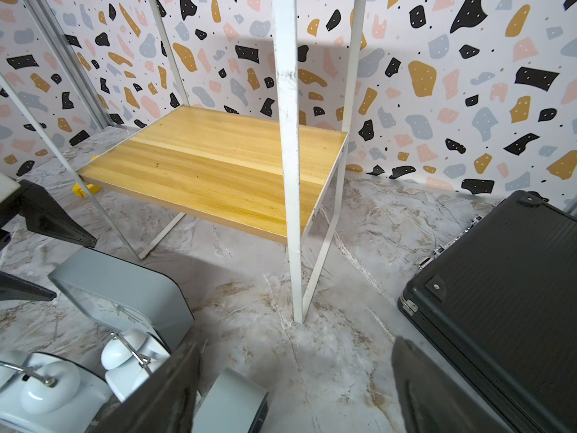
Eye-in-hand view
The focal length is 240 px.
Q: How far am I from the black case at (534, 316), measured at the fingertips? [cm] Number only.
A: 31.3
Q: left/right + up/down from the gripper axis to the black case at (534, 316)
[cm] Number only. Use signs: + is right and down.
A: 25.7, 12.2
